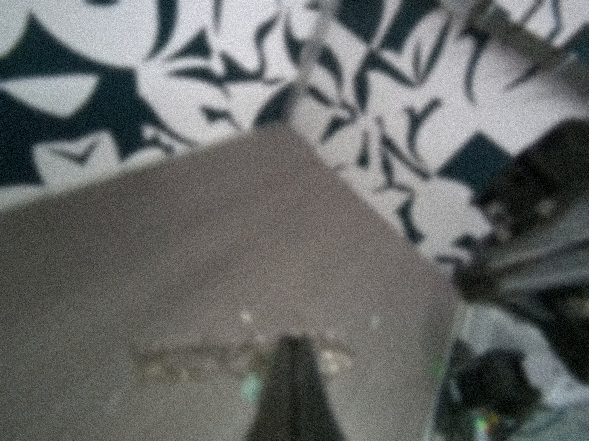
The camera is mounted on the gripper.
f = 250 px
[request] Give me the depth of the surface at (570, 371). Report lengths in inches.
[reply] about 4.7 inches
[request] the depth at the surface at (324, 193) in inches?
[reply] about 27.4 inches
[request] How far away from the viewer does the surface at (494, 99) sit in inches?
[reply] about 20.6 inches
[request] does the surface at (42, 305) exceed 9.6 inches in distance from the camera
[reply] yes
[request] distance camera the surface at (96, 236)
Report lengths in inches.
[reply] about 16.4 inches
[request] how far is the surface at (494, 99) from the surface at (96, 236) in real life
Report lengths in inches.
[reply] about 32.2 inches
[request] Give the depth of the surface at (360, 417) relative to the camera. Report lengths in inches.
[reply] about 16.4 inches
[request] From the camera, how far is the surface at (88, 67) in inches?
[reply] about 14.6 inches
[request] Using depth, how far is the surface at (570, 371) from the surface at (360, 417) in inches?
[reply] about 14.9 inches
